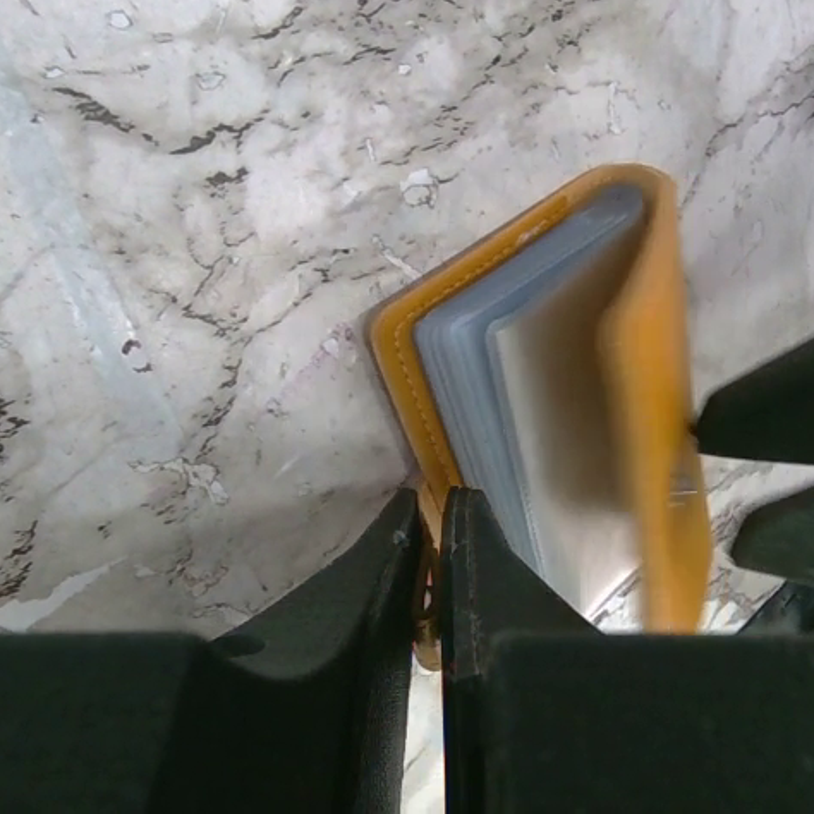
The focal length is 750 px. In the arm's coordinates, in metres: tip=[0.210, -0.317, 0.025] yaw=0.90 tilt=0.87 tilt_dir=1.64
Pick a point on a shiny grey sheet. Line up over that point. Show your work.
Shiny grey sheet: pixel (569, 419)
Spot straight below the gripper: (391, 480)
Gap right in the picture ≈ 0.024 m
Gap up in the picture ≈ 0.016 m
Picture right, in the arm's axes = (cos(yaw), sin(yaw)) = (cos(0.90), sin(0.90)) = (0.622, 0.783)
Picture up, in the arm's axes = (-sin(yaw), cos(yaw)) = (-0.783, 0.622)
Move = gap right × picture right + gap up × picture up = 0.024 × (0.622, 0.783) + 0.016 × (-0.783, 0.622) = (0.002, 0.029) m
Target = tip + move = (0.210, -0.317) + (0.002, 0.029) = (0.212, -0.288) m
Length of the move = √(0.002² + 0.029²) = 0.029 m
Already lined up (within 0.02 m)? 0.029 ≥ 0.02, so no
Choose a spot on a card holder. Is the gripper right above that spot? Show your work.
Card holder: pixel (651, 316)
Spot straight below the gripper: (391, 480)
Gap right in the picture ≈ 0.032 m
Gap up in the picture ≈ 0.038 m
Picture right, in the arm's axes = (cos(yaw), sin(yaw)) = (cos(0.90), sin(0.90)) = (0.622, 0.783)
Picture up, in the arm's axes = (-sin(yaw), cos(yaw)) = (-0.783, 0.622)
Move = gap right × picture right + gap up × picture up = 0.032 × (0.622, 0.783) + 0.038 × (-0.783, 0.622) = (-0.010, 0.049) m
Target = tip + move = (0.210, -0.317) + (-0.010, 0.049) = (0.200, -0.268) m
Length of the move = √((-0.010)² + 0.049²) = 0.050 m
Lined up (within 0.02 m)? 0.050 ≥ 0.02, so no
